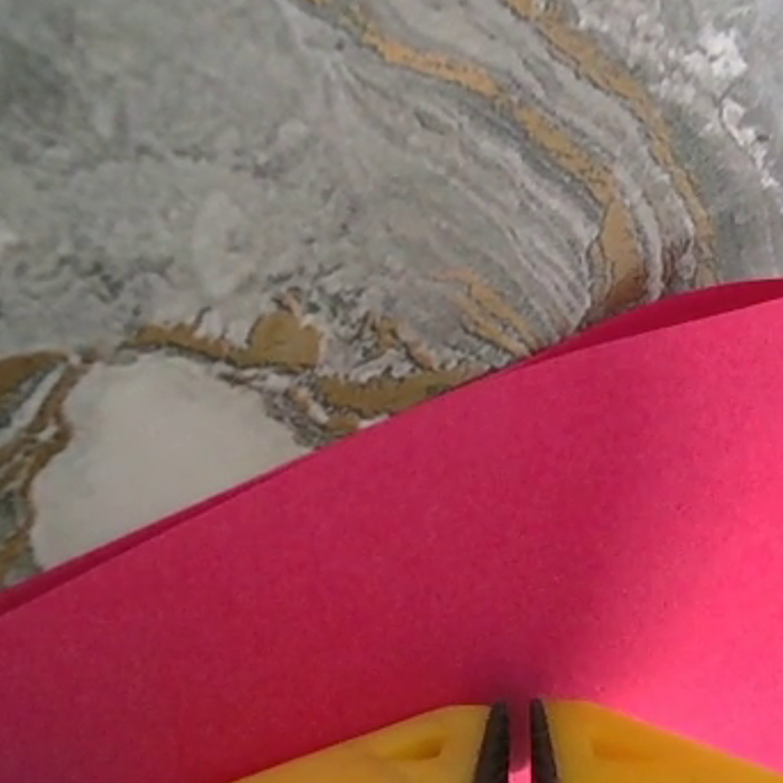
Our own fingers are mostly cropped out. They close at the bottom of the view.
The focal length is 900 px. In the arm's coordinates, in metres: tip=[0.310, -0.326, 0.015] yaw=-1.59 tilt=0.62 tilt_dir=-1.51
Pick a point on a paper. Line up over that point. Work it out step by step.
Paper: pixel (584, 525)
Going straight down, the gripper lands at: (503, 738)
Error right in the image ≈ 0.008 m
Error up in the image ≈ 0.025 m
Image right, in the arm's axes = (cos(yaw), sin(yaw)) = (cos(-1.59), sin(-1.59)) = (-0.019, -1.000)
Image up, in the arm's axes = (-sin(yaw), cos(yaw)) = (1.000, -0.019)
Move = error right · image right + error up · image up = 0.008 · (-0.019, -1.000) + 0.025 · (1.000, -0.019) = (0.025, -0.008) m
Target = tip + move = (0.310, -0.326) + (0.025, -0.008) = (0.335, -0.334) m
Distance to move = √(0.025² + (-0.008)²) = 0.026 m
Already lined up (within 0.02 m)? 0.026 ≥ 0.02, so no
